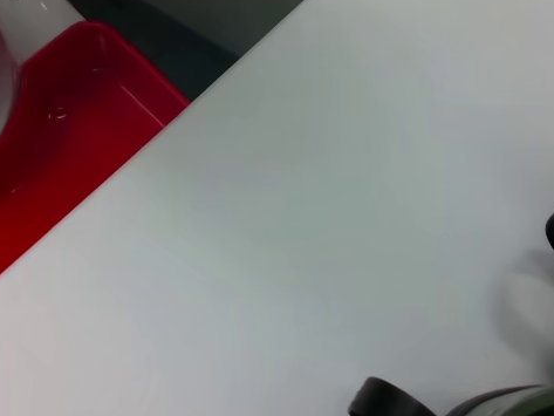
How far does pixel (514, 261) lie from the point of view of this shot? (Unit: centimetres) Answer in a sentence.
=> From the lens, pixel (514, 261) is about 22.7 cm away.
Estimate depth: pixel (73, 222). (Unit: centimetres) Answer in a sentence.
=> In this image, the depth of pixel (73, 222) is roughly 21.5 cm.
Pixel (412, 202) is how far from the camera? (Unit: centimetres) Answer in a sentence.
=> The picture puts pixel (412, 202) at a depth of 22.9 cm.
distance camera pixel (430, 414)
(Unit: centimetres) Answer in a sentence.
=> The depth at pixel (430, 414) is 17.8 cm.
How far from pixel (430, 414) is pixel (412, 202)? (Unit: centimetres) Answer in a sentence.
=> The distance from pixel (412, 202) to pixel (430, 414) is 7.4 cm.
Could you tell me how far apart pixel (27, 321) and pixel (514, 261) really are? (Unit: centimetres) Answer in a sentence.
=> Between pixel (27, 321) and pixel (514, 261), the distance is 15.0 cm.
